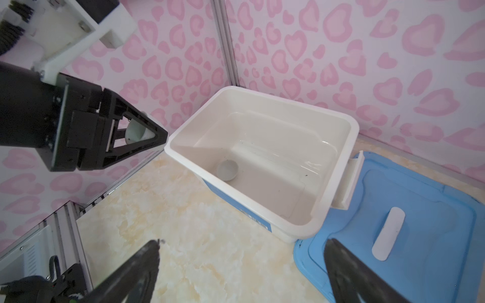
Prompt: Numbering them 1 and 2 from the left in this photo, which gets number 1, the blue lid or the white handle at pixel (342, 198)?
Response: the white handle

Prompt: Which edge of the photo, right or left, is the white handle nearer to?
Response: right

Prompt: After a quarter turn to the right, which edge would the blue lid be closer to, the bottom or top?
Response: bottom

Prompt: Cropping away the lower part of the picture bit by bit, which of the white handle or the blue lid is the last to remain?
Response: the white handle

